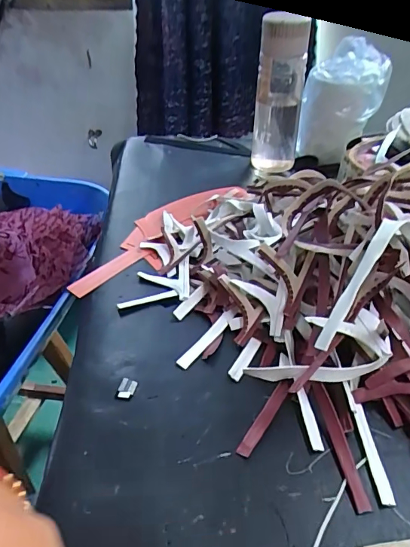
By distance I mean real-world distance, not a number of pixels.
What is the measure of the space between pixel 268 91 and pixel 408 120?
207 mm

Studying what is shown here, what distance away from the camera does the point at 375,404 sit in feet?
1.114

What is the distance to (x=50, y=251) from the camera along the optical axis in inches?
25.38

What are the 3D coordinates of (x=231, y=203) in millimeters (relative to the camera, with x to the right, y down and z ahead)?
(32, -83, 516)

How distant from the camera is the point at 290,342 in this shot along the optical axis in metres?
0.376

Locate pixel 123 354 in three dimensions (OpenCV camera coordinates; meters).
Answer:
(-0.070, 0.070, 0.374)

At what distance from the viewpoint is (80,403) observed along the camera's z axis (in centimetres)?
33.5

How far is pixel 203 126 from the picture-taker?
57.67 inches

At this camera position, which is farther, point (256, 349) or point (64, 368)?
point (64, 368)

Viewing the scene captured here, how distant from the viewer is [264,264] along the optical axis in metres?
0.409

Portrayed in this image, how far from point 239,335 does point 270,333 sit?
0.028 m

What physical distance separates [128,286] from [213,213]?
0.150 m

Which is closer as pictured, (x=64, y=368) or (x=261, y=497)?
(x=261, y=497)

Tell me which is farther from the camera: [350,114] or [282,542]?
[350,114]

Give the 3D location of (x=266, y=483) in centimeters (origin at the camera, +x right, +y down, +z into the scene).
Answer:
(4.1, 14.1, 29.2)

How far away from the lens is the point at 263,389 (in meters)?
0.349

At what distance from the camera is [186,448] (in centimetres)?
31.0

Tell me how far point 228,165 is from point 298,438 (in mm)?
488

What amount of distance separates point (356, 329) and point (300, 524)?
0.477ft

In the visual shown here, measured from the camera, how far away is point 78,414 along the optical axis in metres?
0.327

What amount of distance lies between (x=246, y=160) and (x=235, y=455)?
0.526 meters

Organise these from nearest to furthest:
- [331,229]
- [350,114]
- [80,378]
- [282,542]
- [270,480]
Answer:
[282,542] → [270,480] → [80,378] → [331,229] → [350,114]

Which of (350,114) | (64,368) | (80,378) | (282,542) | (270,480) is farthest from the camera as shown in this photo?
(64,368)
